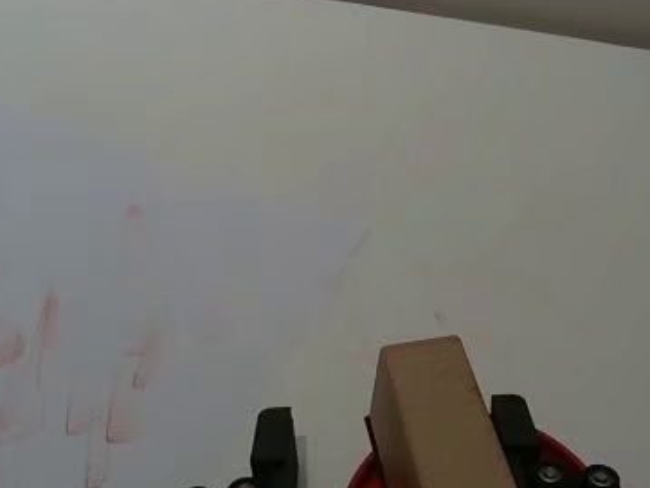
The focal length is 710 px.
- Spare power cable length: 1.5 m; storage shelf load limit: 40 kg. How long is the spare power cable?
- 1.5 m
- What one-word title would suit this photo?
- Gripper
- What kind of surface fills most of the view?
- A smooth, whitish surface with reddish smudges
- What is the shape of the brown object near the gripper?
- A rectangular block
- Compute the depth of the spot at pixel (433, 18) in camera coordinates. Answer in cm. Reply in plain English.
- The range from the camera to the spot at pixel (433, 18) is 32.8 cm.
